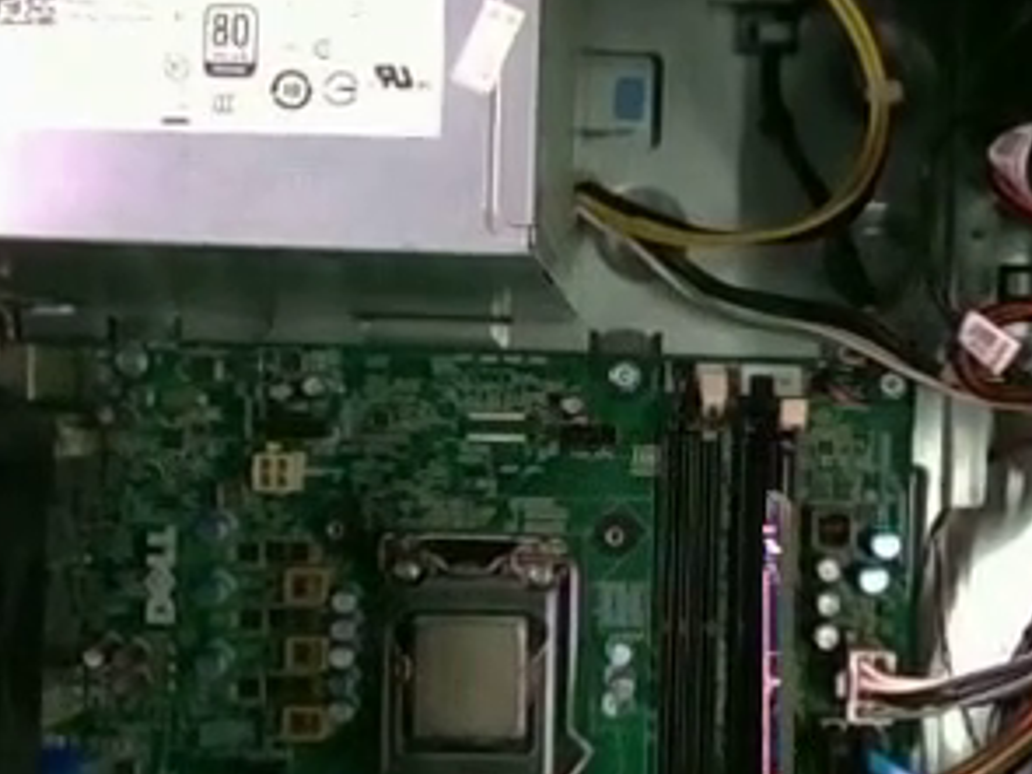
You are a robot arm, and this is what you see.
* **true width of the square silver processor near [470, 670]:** 0.031 metres
